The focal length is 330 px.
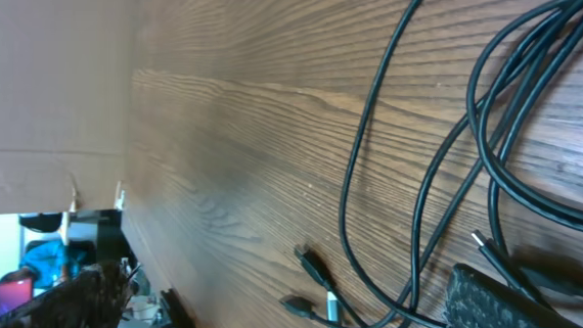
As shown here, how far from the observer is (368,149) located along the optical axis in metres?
0.249

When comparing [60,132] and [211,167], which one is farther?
[60,132]

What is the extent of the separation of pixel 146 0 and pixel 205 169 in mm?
493

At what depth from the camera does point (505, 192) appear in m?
0.161

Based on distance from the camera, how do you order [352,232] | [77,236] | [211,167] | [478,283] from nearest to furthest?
[478,283]
[352,232]
[211,167]
[77,236]

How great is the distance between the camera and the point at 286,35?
1.076ft

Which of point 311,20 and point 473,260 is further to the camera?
point 311,20

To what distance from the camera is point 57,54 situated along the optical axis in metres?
0.731

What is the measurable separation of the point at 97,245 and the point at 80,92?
10.045 feet

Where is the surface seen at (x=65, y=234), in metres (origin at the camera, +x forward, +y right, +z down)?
(3.236, -2.212, 0.692)

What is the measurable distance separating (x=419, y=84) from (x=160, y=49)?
0.576 meters

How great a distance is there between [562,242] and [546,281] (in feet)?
0.067

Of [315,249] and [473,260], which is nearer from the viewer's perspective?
[473,260]

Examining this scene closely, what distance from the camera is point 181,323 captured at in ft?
1.641

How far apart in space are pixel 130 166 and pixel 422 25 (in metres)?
0.781

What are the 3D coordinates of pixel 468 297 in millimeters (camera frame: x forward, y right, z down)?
(85, 45, 34)

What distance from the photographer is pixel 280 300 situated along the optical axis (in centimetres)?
31.2

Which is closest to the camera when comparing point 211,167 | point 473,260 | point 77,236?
point 473,260

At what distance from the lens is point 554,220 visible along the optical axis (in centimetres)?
15.5

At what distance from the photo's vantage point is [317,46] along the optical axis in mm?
293

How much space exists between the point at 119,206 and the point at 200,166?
51.7 cm

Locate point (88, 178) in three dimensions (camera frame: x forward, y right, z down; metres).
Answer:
(0.818, -0.504, 0.035)

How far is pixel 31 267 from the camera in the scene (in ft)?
9.513
